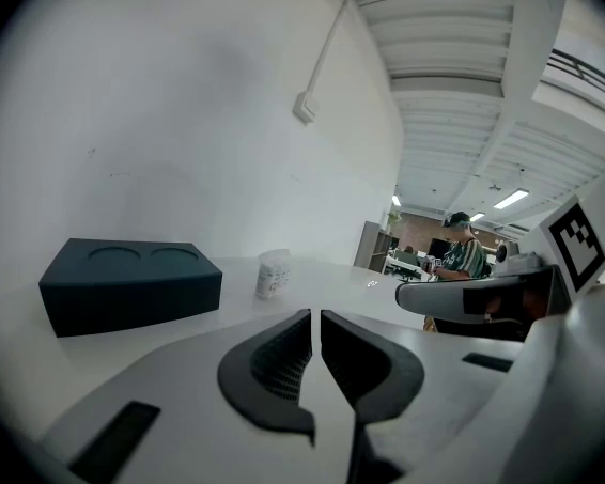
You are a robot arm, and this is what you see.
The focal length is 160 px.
Ranking the surface at (421, 144) and the surface at (201, 102) by depth, the farther comes out as the surface at (421, 144).
Between the surface at (388, 122) and the surface at (384, 252), the lens is nearest to the surface at (388, 122).
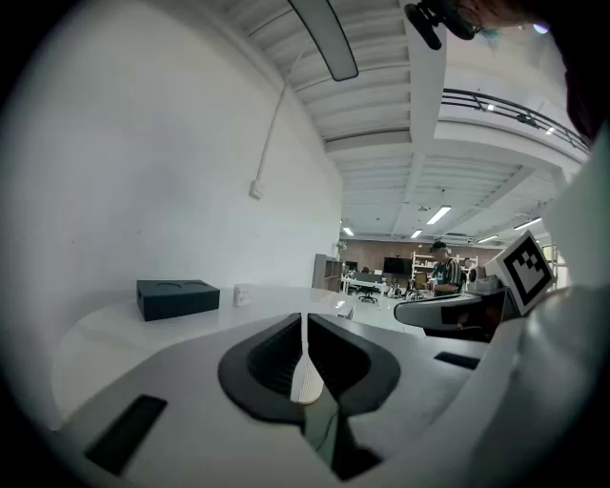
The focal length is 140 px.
Ranking the surface at (246, 185) and the surface at (330, 263) by depth, the farther comes out as the surface at (330, 263).
Between the surface at (229, 271) and the surface at (283, 143), the lens is nearest to the surface at (229, 271).
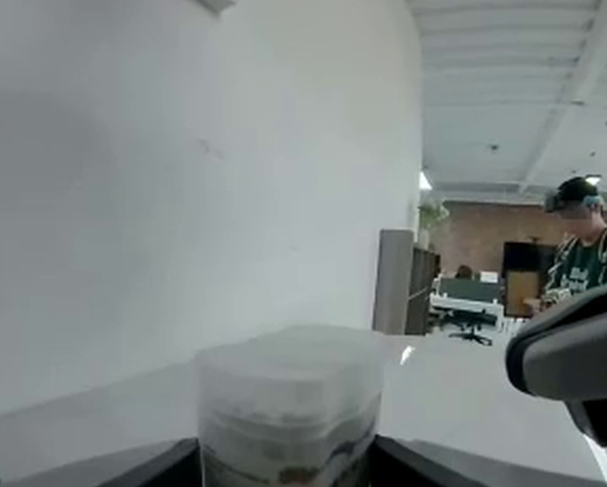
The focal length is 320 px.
Ranking the surface at (559, 123) and the surface at (334, 98) by depth, the farther comes out as the surface at (559, 123).
Between the surface at (272, 220) and the surface at (403, 135), the lens is nearest to the surface at (272, 220).
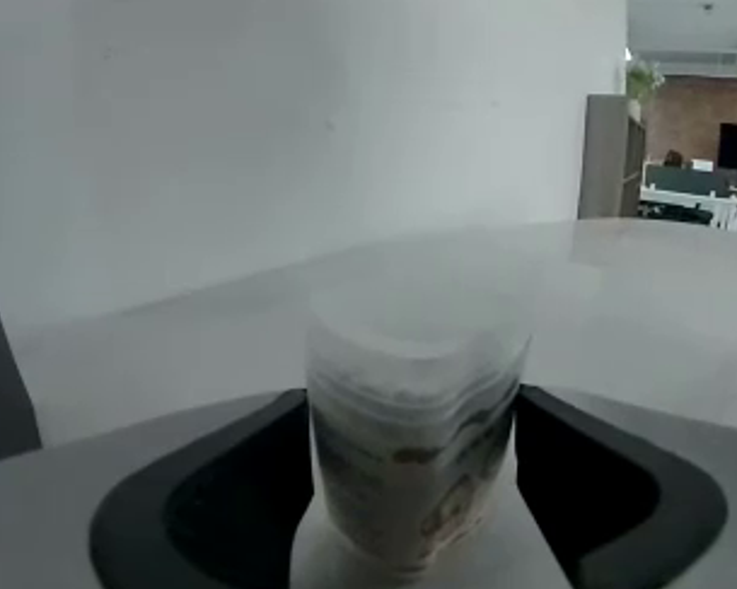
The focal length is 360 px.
Ranking the surface at (274, 302) and the surface at (527, 160) by depth, the farther comes out as the surface at (527, 160).
Between the surface at (489, 175) and the surface at (595, 211), the lens is nearest to the surface at (489, 175).
